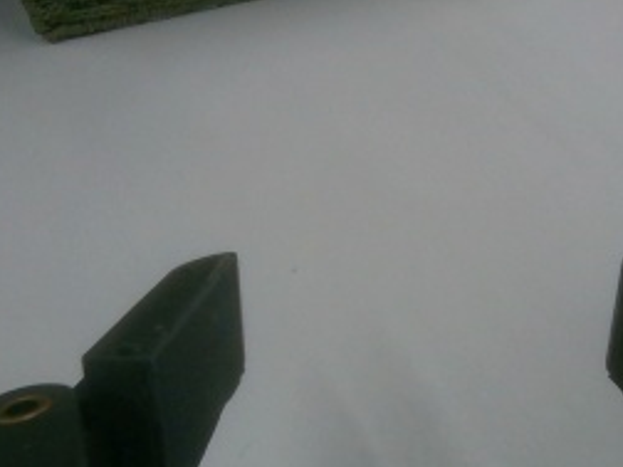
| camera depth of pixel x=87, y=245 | 24.6 cm |
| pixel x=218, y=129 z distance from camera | 29.8 cm |
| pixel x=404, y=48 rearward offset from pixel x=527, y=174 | 8.4 cm |
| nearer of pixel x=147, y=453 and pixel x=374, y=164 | Pixel x=147, y=453 |
